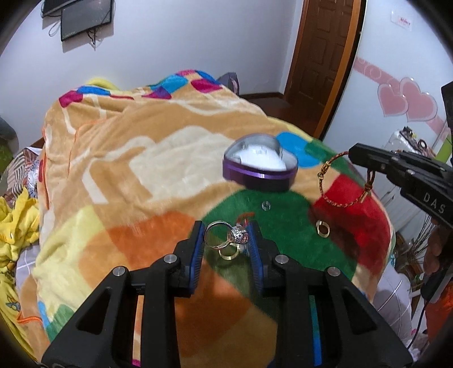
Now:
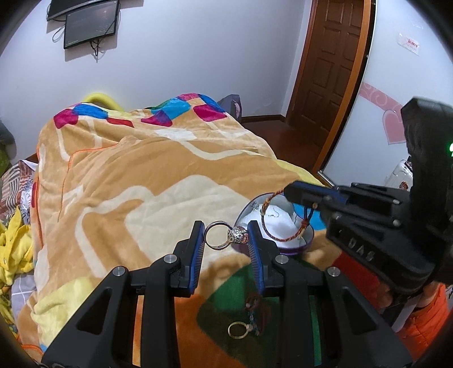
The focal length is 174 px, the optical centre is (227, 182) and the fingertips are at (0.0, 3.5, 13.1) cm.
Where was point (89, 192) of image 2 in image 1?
[96, 149]
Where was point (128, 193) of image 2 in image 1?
[131, 143]
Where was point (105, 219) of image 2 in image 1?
[110, 164]
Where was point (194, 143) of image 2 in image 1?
[191, 104]
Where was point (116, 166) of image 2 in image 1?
[120, 125]
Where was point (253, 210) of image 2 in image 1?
[243, 148]
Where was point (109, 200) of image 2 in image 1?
[115, 151]
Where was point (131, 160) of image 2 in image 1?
[133, 119]
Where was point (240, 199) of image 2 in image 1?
[231, 142]
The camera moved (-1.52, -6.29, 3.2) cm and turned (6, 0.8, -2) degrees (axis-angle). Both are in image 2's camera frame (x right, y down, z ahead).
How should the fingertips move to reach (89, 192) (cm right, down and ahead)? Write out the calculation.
Match in image 1: (96, 149)
Lens distortion: too large to triangulate
Estimated depth ≈ 22.5 cm
Right of the camera ≈ -23.1 cm
Down from the camera ≈ 1.7 cm
Offset = (right, down, depth) - fingertips = (-23.1, 1.7, 22.5) - (0.0, 3.5, 13.1) = (-23.1, -1.8, 9.4) cm
Between the fingers? no
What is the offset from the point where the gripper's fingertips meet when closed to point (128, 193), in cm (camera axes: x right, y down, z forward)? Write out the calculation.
Match in image 1: (131, 143)
Lens distortion: too large to triangulate
Estimated depth ≈ 23.6 cm
Right of the camera ≈ -15.2 cm
Down from the camera ≈ 1.7 cm
Offset = (right, down, depth) - fingertips = (-15.2, 1.7, 23.6) - (0.0, 3.5, 13.1) = (-15.2, -1.8, 10.5) cm
Between the fingers? no
